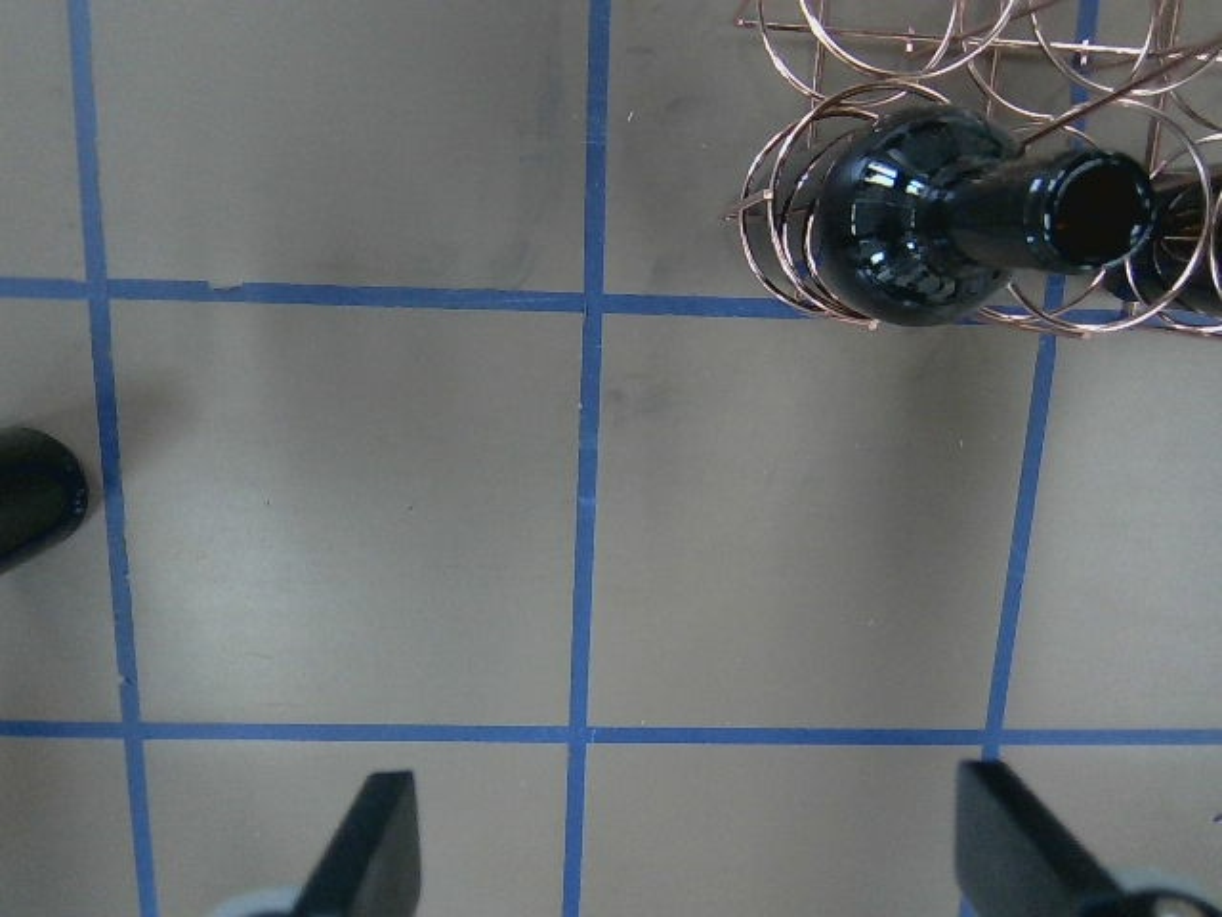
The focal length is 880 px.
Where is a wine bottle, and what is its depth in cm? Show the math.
Pixel: (44, 491)
Edge pixels: (43, 434), (43, 549)
Apparent size = 549 - 434 = 115 px
Physical size ≈ 5.8 cm
Distance from the camera = focal length × physical size / apparent size = 880 × 5.8 / 115 = 44.4 cm
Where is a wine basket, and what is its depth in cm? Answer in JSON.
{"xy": [1016, 62], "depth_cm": 42.9}
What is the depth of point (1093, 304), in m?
0.45
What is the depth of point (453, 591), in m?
0.47
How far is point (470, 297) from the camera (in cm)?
44.1
